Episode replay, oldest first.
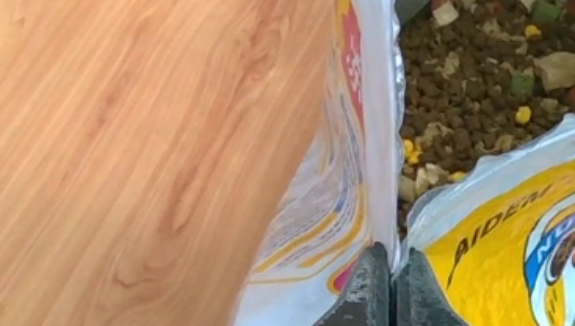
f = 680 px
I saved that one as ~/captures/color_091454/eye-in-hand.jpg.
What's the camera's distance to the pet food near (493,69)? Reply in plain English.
It's 0.372 meters away.

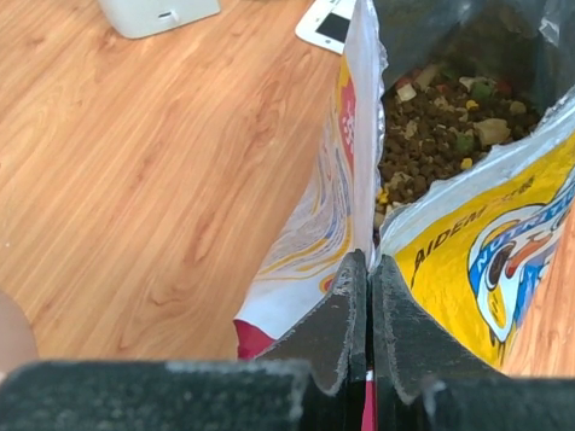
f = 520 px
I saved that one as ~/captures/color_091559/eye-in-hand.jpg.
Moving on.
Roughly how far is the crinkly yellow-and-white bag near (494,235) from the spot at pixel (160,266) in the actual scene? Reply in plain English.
Just about 0.314 meters.

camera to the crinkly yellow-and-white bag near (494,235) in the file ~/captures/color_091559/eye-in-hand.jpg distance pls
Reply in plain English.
Close to 0.192 meters.

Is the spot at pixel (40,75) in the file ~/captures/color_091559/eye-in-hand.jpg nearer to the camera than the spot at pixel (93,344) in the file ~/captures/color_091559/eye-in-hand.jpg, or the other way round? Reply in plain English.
The spot at pixel (93,344) in the file ~/captures/color_091559/eye-in-hand.jpg is closest.

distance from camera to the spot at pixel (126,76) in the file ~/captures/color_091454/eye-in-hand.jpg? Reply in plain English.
Somewhere near 0.506 meters.

